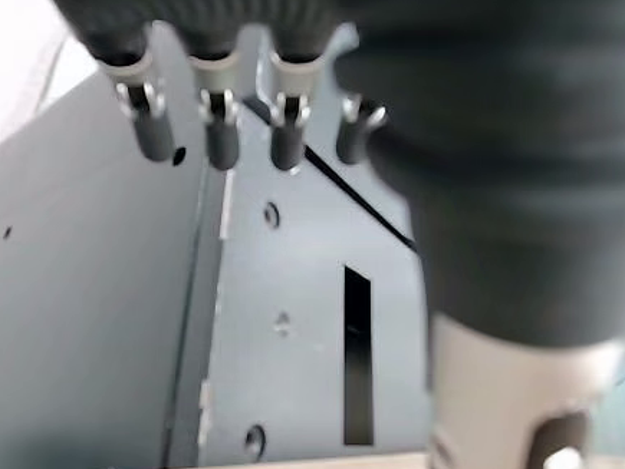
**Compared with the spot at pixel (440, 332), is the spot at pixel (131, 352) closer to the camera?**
no

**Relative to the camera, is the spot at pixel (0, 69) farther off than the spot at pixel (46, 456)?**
yes

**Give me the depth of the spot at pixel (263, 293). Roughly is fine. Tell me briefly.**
Roughly 186 mm.

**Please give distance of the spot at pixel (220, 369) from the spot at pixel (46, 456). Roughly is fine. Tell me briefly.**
Best guess: 101 mm.

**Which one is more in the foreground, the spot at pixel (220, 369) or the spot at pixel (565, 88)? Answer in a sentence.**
The spot at pixel (565, 88) is closer.

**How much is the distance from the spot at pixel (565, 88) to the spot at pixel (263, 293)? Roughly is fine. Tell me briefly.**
Roughly 155 mm in a straight line.

